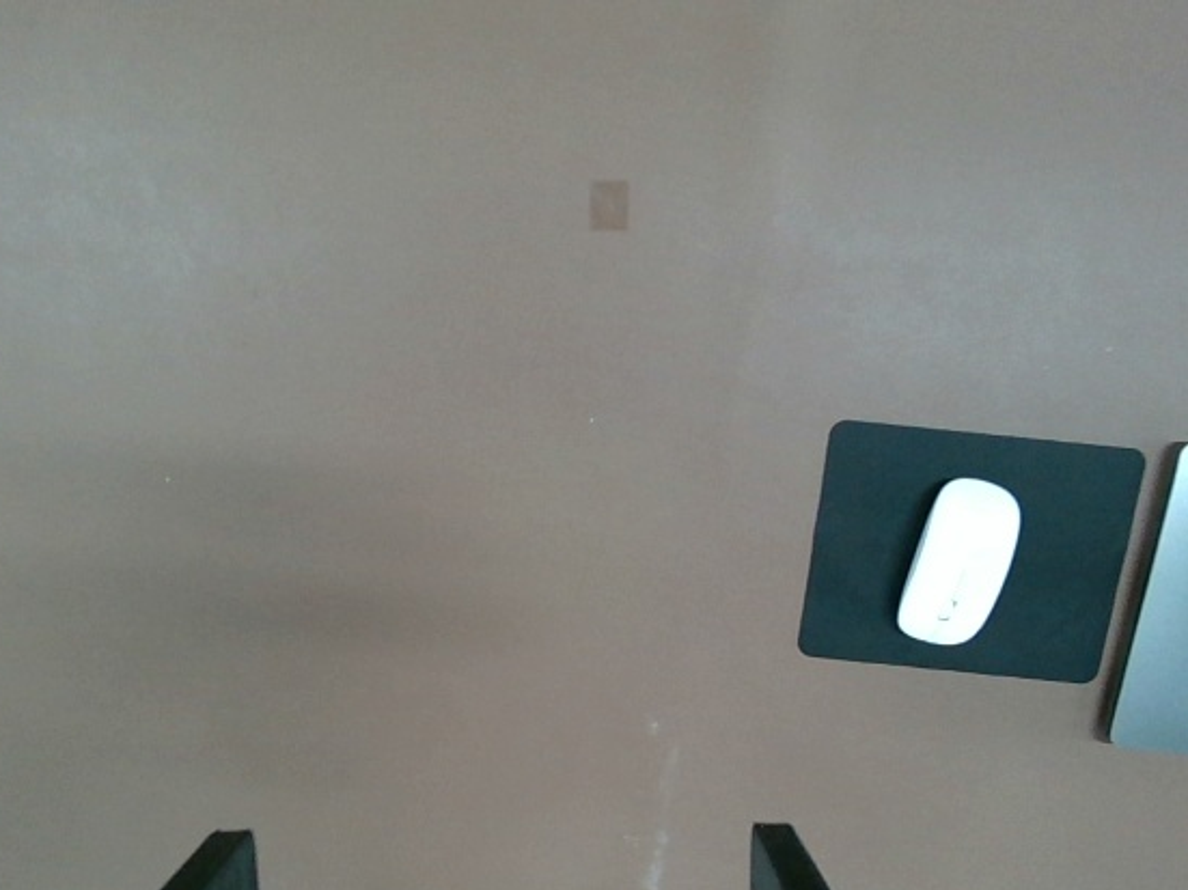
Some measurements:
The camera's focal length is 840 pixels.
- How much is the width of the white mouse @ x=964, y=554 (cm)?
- 6.0 centimeters, roughly.
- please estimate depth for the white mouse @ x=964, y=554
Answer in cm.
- 53.3 centimeters or so.
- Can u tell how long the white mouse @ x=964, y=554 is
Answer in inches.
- 4.3 inches, roughly.
